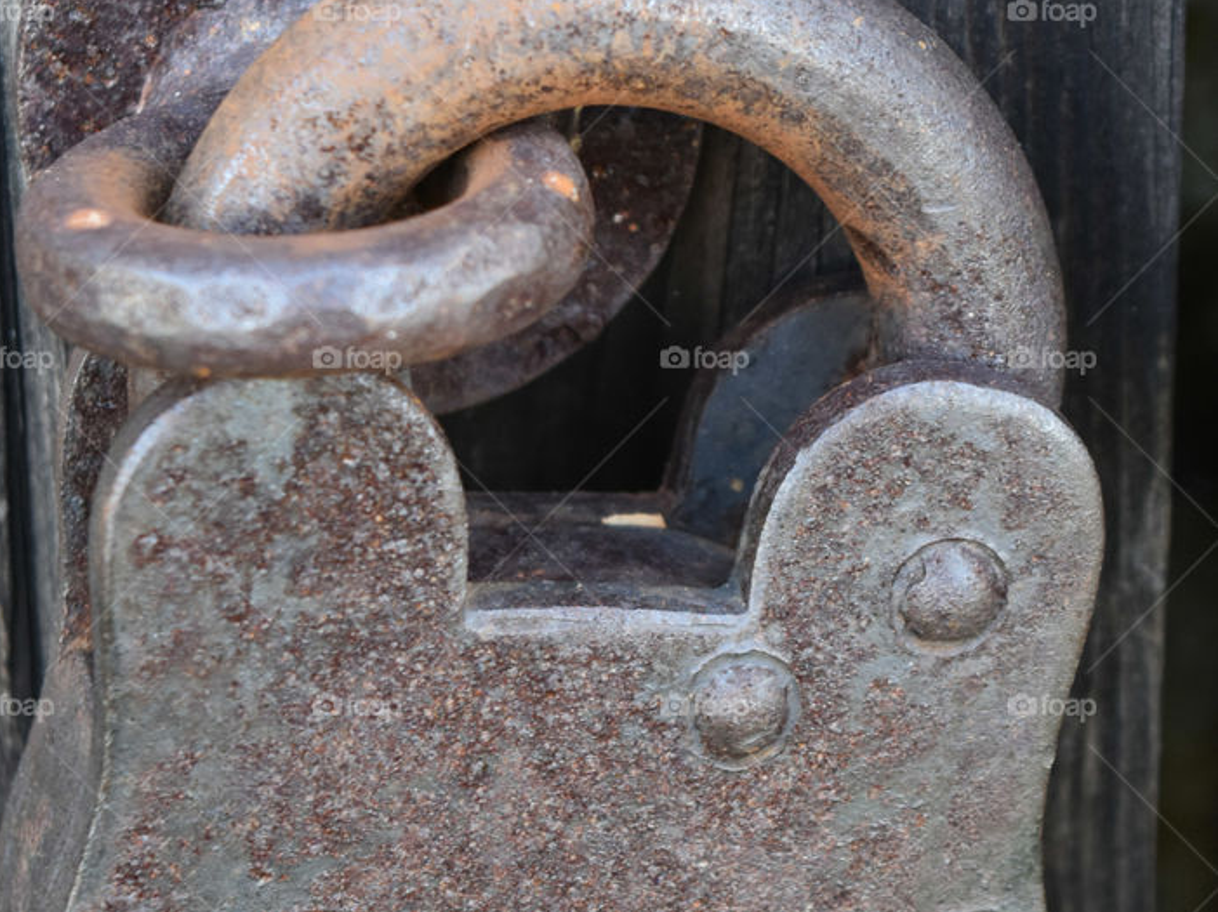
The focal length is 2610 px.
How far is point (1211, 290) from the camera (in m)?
0.25
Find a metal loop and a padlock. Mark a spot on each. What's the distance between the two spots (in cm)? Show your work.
Metal loop: at (669, 58), depth ≈ 18.6 cm
Padlock: at (513, 768), depth ≈ 19.8 cm
Difference across the image ≈ 5.3 cm
Depth difference = 19.8 - 18.6 = 1.2 cm
Straight-line distance = sqrt(difference across the image^2 + depth difference^2) = sqrt(5.3^2 + 1.2^2) = 5.4 cm
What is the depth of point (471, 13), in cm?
18.3
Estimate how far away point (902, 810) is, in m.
0.20
